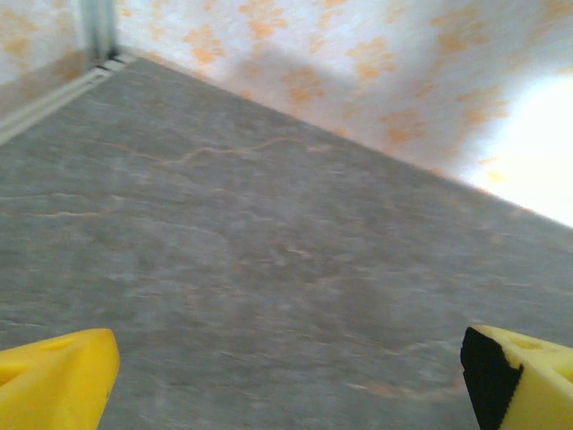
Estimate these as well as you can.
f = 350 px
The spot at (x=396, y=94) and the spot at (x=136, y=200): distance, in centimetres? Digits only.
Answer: 32.8
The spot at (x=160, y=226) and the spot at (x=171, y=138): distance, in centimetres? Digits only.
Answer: 12.5
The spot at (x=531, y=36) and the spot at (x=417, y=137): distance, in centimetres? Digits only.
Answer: 15.3
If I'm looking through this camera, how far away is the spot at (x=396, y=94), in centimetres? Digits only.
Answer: 43.6
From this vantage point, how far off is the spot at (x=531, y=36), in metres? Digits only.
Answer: 0.361
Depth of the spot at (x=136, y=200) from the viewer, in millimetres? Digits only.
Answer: 317
